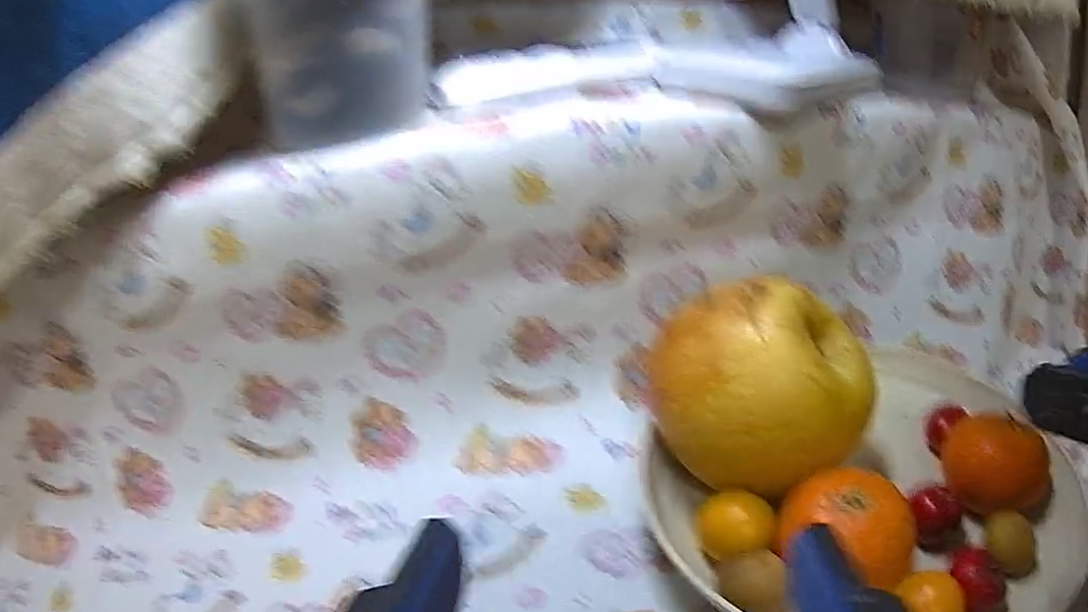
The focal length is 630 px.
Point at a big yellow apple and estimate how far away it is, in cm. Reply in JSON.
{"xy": [757, 380], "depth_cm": 20.9}
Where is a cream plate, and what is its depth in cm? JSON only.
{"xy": [916, 380], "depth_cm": 30.2}
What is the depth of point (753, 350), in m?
0.211
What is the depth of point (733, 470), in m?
0.222
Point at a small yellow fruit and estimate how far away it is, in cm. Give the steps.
Location: (735, 522)
Edge pixels: (698, 532), (773, 512)
Size in the image = √((773 - 698)² + (532 - 512)²) = 78 px
Actual size ≈ 2.8 cm
Distance = focal length × actual size / size in the image = 630 × 2.8 / 78 = 22.6 cm
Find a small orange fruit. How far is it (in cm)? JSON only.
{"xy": [865, 508], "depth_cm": 19.2}
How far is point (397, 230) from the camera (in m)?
0.241
